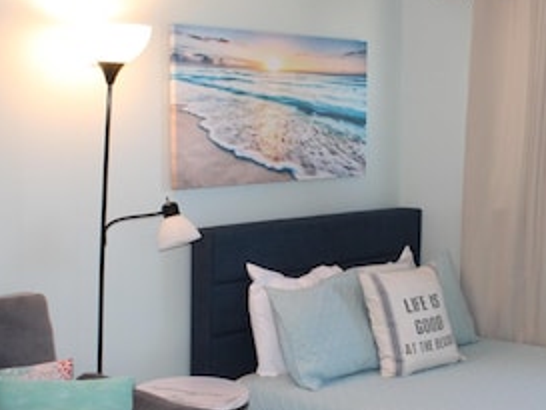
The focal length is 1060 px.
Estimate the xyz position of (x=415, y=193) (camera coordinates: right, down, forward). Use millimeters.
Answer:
(673, -57, 5012)

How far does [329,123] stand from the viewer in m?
4.57

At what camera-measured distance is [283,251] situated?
13.8 ft

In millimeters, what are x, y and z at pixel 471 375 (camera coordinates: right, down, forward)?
(751, 644, 3962)

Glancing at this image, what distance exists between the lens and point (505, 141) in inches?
182

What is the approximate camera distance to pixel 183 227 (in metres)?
3.50

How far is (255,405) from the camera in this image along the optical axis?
379 centimetres

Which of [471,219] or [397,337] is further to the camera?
[471,219]

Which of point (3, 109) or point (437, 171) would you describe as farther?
point (437, 171)

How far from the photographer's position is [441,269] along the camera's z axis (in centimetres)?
442

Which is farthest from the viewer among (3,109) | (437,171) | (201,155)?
(437,171)

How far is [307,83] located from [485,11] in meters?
0.88

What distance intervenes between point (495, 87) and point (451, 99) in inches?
10.3

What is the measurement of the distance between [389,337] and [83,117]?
54.0 inches

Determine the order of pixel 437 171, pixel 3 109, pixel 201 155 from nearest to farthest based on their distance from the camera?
pixel 3 109, pixel 201 155, pixel 437 171

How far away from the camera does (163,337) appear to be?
3956 mm

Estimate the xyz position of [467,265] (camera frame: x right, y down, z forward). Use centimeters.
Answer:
(87, 27, 473)

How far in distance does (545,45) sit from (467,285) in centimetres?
110

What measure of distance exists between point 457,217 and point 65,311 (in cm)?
202

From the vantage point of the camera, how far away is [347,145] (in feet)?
15.3

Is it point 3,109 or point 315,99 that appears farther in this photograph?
point 315,99

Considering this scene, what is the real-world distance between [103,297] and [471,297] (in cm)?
187

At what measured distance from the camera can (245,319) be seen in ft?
13.3
